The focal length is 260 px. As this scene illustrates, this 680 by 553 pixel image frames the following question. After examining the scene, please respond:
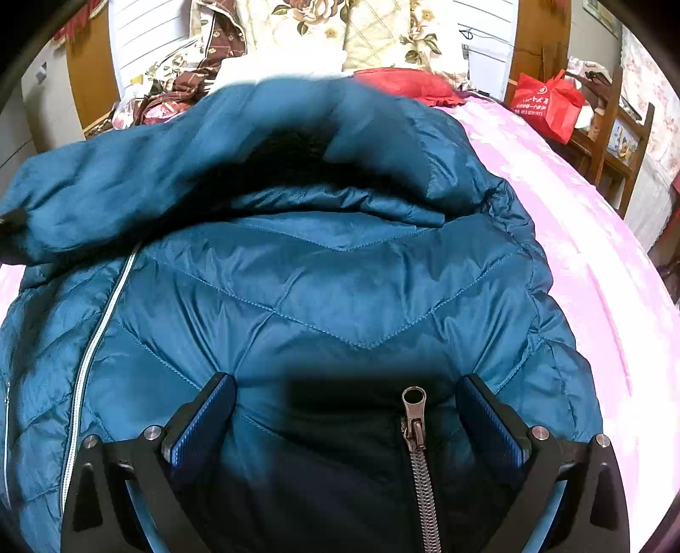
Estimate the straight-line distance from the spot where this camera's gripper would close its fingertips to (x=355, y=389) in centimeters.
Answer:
3.7

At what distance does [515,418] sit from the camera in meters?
0.066

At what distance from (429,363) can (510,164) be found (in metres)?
0.353

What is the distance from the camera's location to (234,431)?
86 mm

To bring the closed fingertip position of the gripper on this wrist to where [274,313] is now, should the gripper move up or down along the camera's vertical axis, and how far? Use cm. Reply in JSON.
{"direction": "up", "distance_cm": 3.1}

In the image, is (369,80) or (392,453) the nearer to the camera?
(392,453)

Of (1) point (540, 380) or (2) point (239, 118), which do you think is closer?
(1) point (540, 380)

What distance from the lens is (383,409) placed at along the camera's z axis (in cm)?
9.1

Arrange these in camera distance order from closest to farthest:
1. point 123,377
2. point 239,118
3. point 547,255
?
point 123,377 → point 239,118 → point 547,255

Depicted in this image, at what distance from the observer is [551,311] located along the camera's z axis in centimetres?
10.8

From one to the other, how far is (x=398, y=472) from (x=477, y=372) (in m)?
0.051

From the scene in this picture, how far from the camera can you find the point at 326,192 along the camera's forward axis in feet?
0.475

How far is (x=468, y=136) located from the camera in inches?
13.22

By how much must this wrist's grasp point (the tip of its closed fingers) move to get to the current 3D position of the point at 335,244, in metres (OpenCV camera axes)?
(-0.005, -0.067, 0.008)

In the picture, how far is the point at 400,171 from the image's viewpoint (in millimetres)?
138

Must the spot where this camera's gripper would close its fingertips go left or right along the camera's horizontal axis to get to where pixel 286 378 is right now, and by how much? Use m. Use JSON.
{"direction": "left", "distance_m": 0.022}

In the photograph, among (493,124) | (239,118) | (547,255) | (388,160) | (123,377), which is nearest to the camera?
(123,377)

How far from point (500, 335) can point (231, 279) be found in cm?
12.8

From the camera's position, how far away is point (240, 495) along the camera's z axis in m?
0.069

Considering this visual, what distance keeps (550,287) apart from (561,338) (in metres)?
0.040

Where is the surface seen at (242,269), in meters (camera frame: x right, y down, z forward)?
(-0.050, -0.016, 0.123)

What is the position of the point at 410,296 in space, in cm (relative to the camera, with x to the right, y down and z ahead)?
(3.0, -0.2, 11.5)

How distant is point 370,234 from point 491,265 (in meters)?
0.069

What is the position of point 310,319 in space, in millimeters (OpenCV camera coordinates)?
(-13, 7, 107)

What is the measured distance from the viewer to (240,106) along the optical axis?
0.353ft

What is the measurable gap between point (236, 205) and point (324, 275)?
0.076 m
